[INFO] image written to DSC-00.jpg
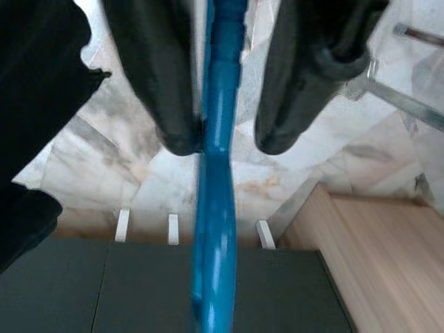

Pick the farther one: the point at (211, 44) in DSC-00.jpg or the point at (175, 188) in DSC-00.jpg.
My answer is the point at (175, 188) in DSC-00.jpg.
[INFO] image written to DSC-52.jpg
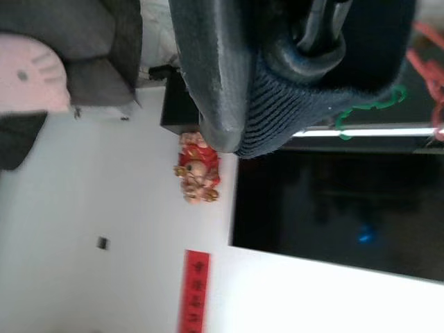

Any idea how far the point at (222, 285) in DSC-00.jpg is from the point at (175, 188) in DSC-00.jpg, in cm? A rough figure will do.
About 96 cm apart.
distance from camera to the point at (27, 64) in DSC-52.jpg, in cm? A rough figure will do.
Its depth is about 95 cm.
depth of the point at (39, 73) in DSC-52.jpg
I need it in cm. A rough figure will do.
97 cm or so.
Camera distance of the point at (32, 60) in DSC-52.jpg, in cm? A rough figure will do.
Roughly 95 cm.
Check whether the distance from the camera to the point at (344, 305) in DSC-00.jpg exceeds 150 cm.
no
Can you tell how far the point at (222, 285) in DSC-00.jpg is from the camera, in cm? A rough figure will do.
8 cm or so.
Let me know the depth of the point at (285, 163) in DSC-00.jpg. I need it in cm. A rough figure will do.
I'd estimate 101 cm.
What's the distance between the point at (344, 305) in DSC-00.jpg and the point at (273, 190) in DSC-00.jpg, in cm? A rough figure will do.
About 45 cm apart.
